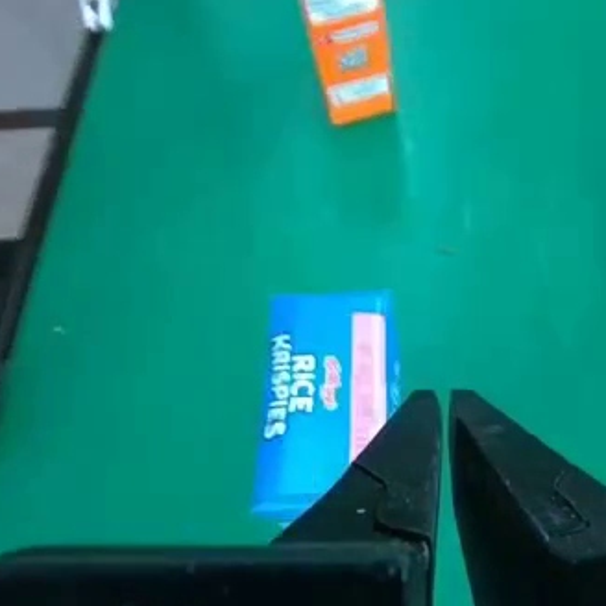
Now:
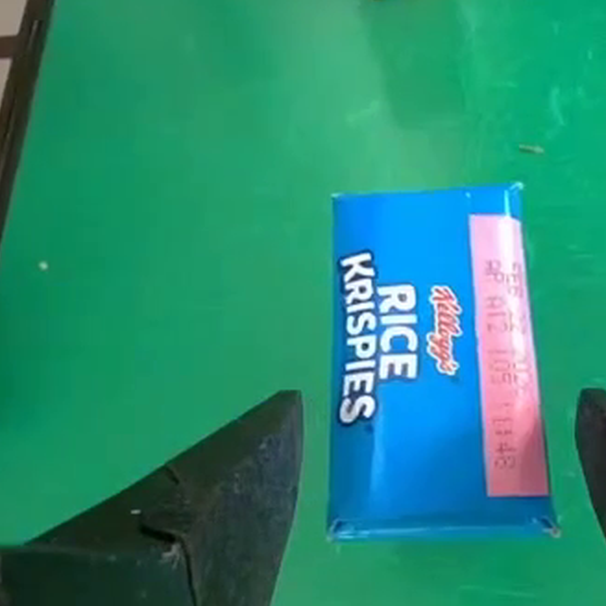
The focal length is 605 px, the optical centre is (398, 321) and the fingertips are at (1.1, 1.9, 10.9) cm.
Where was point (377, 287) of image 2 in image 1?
[292, 355]
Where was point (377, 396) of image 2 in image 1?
[287, 422]
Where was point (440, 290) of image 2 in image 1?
[330, 359]
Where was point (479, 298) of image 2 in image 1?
[354, 364]
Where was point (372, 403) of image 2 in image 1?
[284, 427]
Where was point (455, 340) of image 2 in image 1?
[337, 390]
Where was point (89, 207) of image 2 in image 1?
[97, 285]
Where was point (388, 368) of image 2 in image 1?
[295, 405]
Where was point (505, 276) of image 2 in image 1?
[372, 351]
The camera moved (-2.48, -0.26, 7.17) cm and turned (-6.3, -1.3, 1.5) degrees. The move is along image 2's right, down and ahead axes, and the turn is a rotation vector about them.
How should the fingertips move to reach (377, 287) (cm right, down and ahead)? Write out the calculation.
In image 1: (292, 355)
Lens distortion: small
Corrected for the turn = (292, 355) rotated by (6.3, 1.3, -1.5) degrees = (306, 291)
Shift in x = 306 - 377 = -71 px
Pixels from centre = 306 - 398 = -92 px
Depth = (focal length * move right - pixels from centre * move ahead) / shift = (605 * (-2.48) - (-92) * 7.17) / (-71) = (-1500.4 - (-659.64)) / (-71) = -840.76 / (-71) = 11.8 cm
Right of the camera = (x - centre x) * depth / focal length = (377 - 398) * 11.8 / 605 = -0.4 cm
Down from the camera = (y - centre y) * depth / focal length = (287 - 321) * 11.8 / 605 = -0.7 cm
From the fingertips = (right, down, depth) - fingertips = (-0.4, -0.7, 11.8) - (1.1, 1.9, 10.9) = (-1.5, -2.6, 0.9) cm
Between the fingers? no
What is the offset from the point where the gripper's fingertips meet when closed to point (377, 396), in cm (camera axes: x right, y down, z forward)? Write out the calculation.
In image 1: (287, 422)
Lens distortion: small
Corrected for the turn = (287, 422) rotated by (6.3, 1.3, -1.5) degrees = (304, 357)
Shift in x = 304 - 377 = -73 px
Pixels from centre = 304 - 398 = -94 px
Depth = (focal length * move right - pixels from centre * move ahead) / shift = (605 * (-2.48) - (-94) * 7.17) / (-73) = (-1500.4 - (-673.98)) / (-73) = -826.42 / (-73) = 11.3 cm
Right of the camera = (x - centre x) * depth / focal length = (377 - 398) * 11.3 / 605 = -0.4 cm
Down from the camera = (y - centre y) * depth / focal length = (396 - 321) * 11.3 / 605 = 1.4 cm
From the fingertips = (right, down, depth) - fingertips = (-0.4, 1.4, 11.3) - (1.1, 1.9, 10.9) = (-1.5, -0.5, 0.4) cm
Between the fingers? maybe
